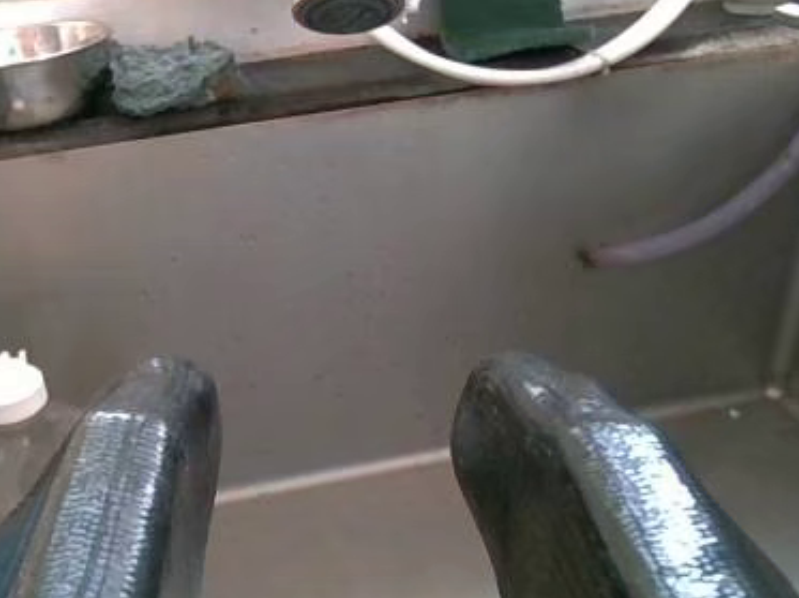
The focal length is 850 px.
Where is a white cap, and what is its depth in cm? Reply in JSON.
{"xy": [9, 395], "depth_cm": 33.2}
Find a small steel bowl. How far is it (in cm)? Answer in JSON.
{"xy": [24, 78], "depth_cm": 36.7}
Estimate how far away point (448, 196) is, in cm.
43.1
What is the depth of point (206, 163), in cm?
39.8
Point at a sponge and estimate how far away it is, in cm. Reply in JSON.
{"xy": [500, 9], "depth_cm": 43.0}
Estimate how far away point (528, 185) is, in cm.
43.7
